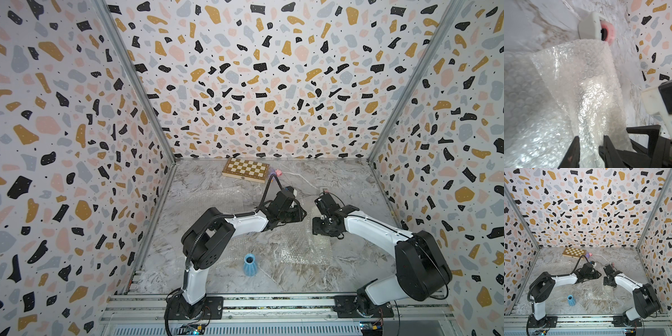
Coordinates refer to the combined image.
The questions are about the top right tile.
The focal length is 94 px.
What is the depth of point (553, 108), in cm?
15.2
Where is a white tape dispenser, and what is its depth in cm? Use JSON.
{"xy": [589, 26], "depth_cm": 19.3}
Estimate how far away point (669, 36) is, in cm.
40.5
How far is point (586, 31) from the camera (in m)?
0.201
